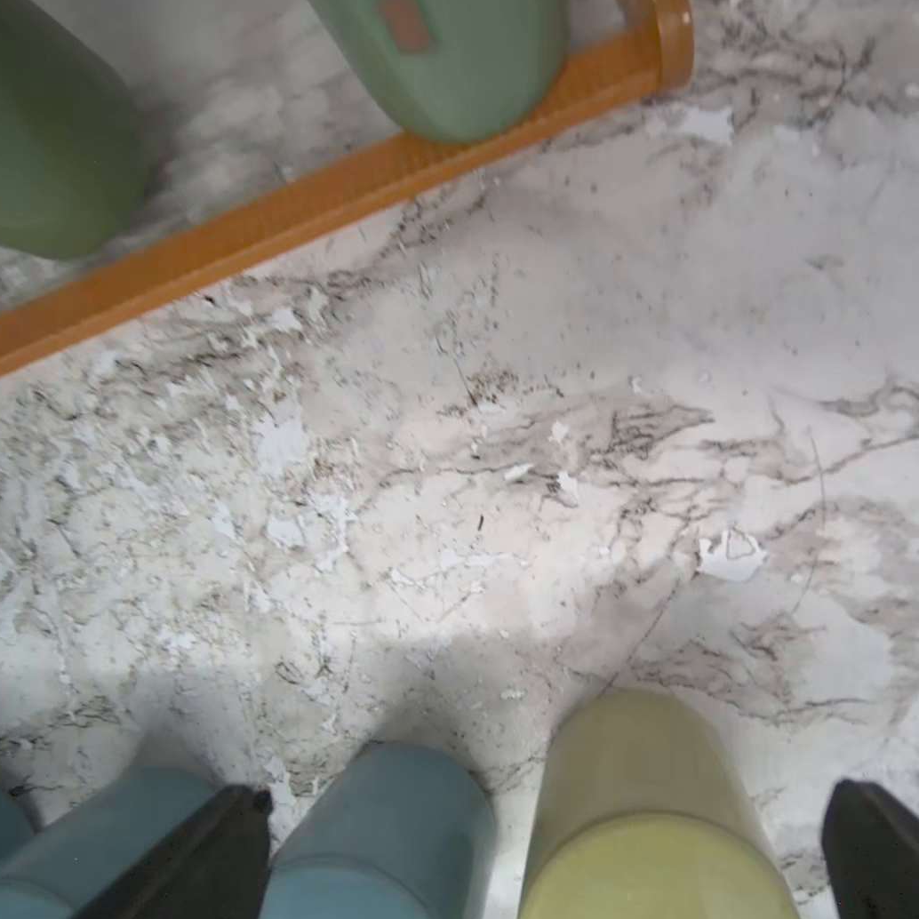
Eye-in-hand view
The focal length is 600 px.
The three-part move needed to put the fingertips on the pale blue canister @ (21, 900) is 0.160m to the left, 0.103m down and 0.048m forward.
